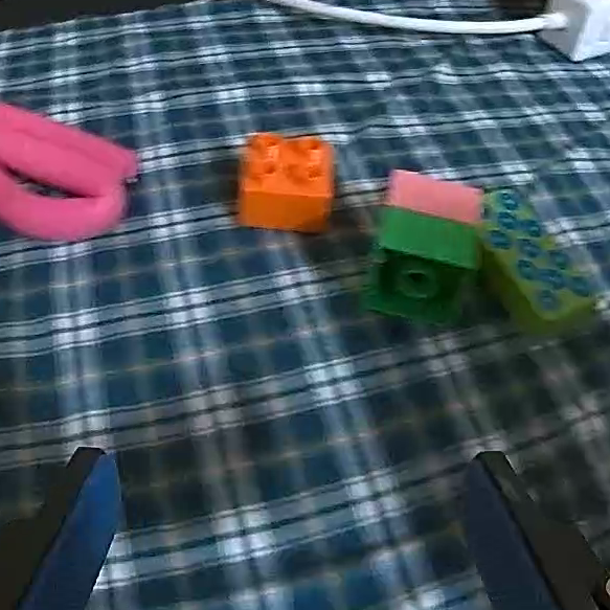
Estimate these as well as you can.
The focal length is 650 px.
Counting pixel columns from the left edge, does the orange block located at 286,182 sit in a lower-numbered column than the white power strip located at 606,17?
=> Yes
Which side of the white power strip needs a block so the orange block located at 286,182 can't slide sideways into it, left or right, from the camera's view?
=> Left
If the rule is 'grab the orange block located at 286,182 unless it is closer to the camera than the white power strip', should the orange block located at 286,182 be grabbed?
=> No
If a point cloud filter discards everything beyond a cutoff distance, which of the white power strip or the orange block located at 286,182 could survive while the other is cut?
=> The orange block
